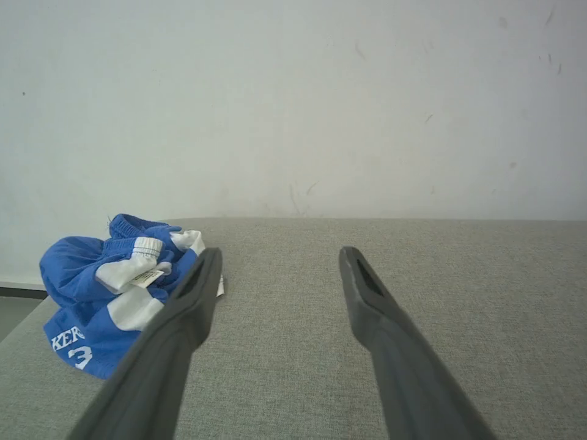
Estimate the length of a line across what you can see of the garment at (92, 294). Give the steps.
Actual size ~ 18.1 cm
Edge pixels: (52, 346), (149, 221)
Apparent size = sqrt((149 - 52)**2 + (346 - 221)**2) = 158 px
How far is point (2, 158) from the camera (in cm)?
66.7
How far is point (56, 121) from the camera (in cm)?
59.6
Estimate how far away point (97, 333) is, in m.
0.257
